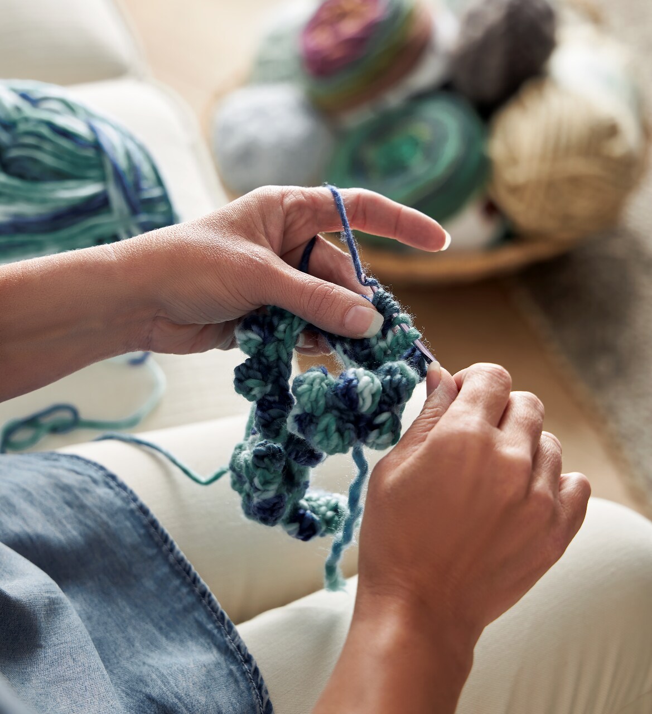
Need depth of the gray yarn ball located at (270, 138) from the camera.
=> 1055 mm
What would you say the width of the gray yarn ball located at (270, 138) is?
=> 115 mm
